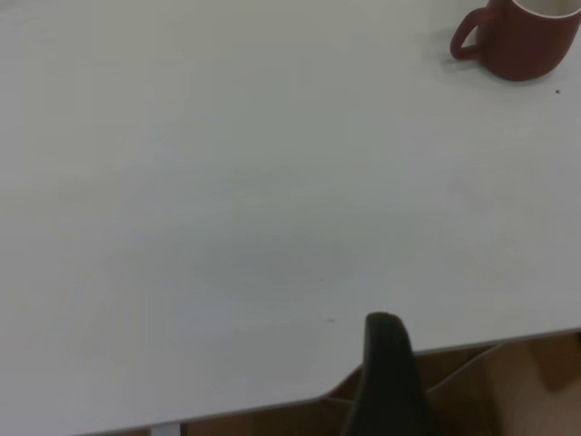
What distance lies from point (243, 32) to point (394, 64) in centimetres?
17.1

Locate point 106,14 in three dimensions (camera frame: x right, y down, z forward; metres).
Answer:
(-0.214, -0.237, 0.634)

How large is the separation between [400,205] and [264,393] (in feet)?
0.695

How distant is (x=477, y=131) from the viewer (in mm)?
563

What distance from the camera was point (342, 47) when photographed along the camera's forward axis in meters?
0.613

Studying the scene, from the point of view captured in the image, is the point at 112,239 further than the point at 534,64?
No

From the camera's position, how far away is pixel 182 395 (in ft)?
1.474

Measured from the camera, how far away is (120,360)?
0.462m

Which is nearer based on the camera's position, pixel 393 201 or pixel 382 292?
pixel 382 292

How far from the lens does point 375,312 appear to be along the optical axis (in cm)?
47.7

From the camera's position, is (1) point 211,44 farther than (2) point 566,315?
Yes

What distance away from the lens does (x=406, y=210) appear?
1.713ft

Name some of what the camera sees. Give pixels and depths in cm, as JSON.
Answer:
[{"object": "red cup", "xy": [526, 40], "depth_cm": 53.4}]

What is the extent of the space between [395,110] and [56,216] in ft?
1.138

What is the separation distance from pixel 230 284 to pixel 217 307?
0.075 ft

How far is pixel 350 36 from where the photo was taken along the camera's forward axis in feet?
2.034

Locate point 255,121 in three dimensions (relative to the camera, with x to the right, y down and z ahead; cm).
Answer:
(-4.2, -10.6, 56.9)

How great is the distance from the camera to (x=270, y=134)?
1.840 feet
